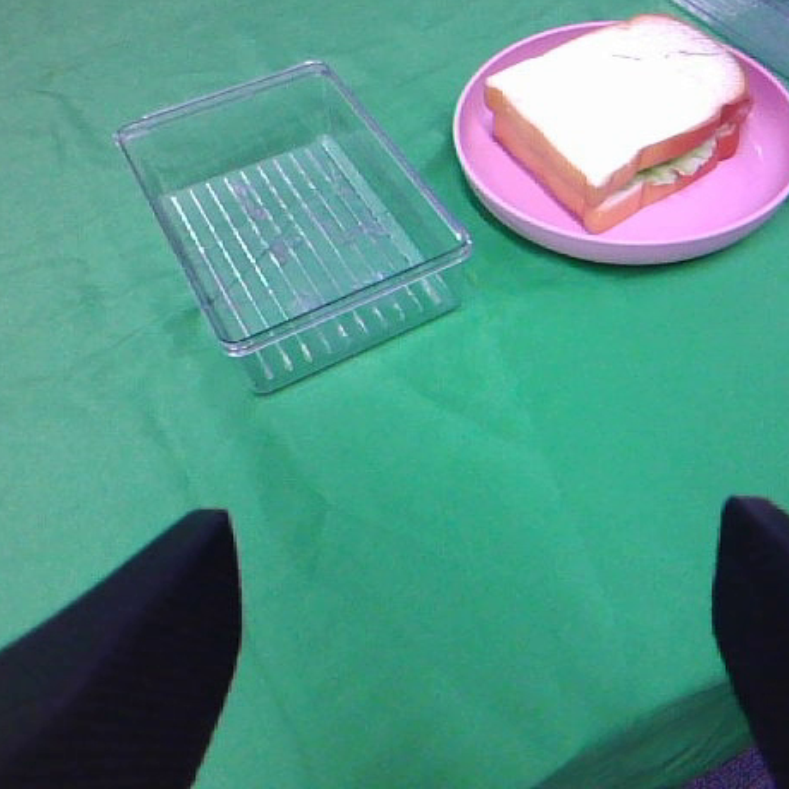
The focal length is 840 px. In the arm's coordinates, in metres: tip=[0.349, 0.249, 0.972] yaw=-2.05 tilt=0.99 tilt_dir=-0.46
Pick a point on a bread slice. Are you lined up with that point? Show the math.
Bread slice: pixel (640, 93)
Going straight down, the gripper lands: below the image
Gap right in the image: about 0.098 m
Gap up in the image: about 0.365 m
Image right, in the arm's axes = (cos(yaw), sin(yaw)) = (cos(-2.05), sin(-2.05)) = (-0.461, -0.887)
Image up, in the arm's axes = (-sin(yaw), cos(yaw)) = (0.887, -0.461)
Move = gap right * image right + gap up * image up = 0.098 * (-0.461, -0.887) + 0.365 * (0.887, -0.461) = (0.279, -0.255) m
Target = tip + move = (0.349, 0.249) + (0.279, -0.255) = (0.628, -0.006) m
Distance to move = sqrt(0.279^2 + (-0.255)^2) = 0.378 m
Lined up (within 0.02 m)? 0.378 >= 0.02, so no
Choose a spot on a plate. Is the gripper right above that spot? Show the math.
Plate: pixel (712, 213)
Going straight down, the gripper lands: below the image
Gap right in the image: about 0.140 m
Gap up in the image: about 0.307 m
Image right, in the arm's axes = (cos(yaw), sin(yaw)) = (cos(-2.05), sin(-2.05)) = (-0.461, -0.887)
Image up, in the arm's axes = (-sin(yaw), cos(yaw)) = (0.887, -0.461)
Move = gap right * image right + gap up * image up = 0.140 * (-0.461, -0.887) + 0.307 * (0.887, -0.461) = (0.208, -0.266) m
Target = tip + move = (0.349, 0.249) + (0.208, -0.266) = (0.557, -0.017) m
Distance to move = sqrt(0.208^2 + (-0.266)^2) = 0.338 m
Lined up (within 0.02 m)? 0.338 >= 0.02, so no
